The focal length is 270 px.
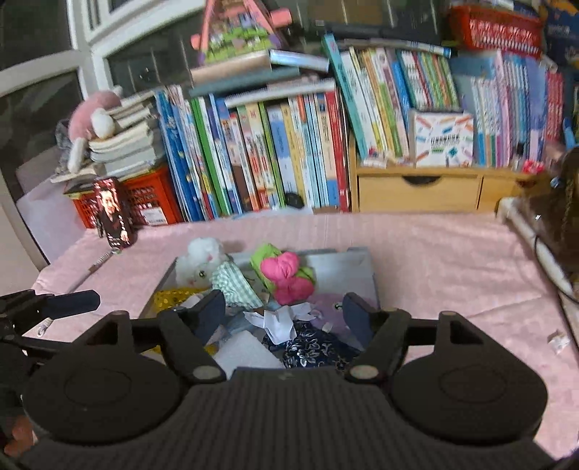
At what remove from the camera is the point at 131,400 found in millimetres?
43

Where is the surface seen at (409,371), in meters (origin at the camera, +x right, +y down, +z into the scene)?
(0.030, 0.034, 0.054)

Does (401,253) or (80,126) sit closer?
(401,253)

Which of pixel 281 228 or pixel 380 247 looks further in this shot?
pixel 281 228

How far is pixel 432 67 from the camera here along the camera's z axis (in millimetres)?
367

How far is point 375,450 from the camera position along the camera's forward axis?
0.034m

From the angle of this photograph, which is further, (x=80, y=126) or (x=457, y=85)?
(x=80, y=126)

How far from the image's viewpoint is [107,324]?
6.8 cm

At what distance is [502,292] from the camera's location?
0.267 metres

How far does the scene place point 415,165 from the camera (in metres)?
0.423

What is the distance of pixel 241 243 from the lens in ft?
1.541

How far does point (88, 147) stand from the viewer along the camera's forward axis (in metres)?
0.482

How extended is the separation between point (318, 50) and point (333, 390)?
1.640 feet

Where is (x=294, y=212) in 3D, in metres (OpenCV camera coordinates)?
(0.015, -0.037, 0.538)

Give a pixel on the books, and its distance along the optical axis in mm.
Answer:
(415,108), 403 mm

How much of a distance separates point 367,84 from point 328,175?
0.190 meters

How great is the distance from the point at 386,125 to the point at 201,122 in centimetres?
34.8

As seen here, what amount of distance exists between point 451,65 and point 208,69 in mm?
466
